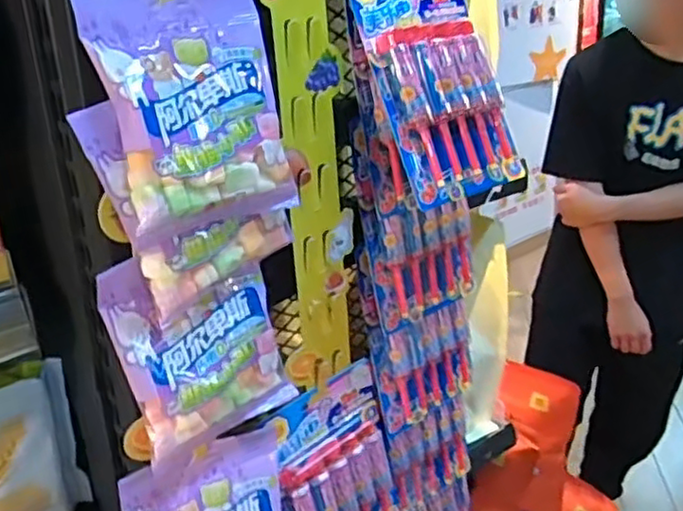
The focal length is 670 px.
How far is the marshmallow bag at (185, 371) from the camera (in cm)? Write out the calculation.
Endpoints: (131, 258), (199, 443)
Physical size ≈ 13.0 cm
Apparent size = √((199 − 131)² + (443 − 258)²) = 197 px
Distance = focal length × physical size / apparent size = 670 × 13.0 / 197 = 44.2 cm
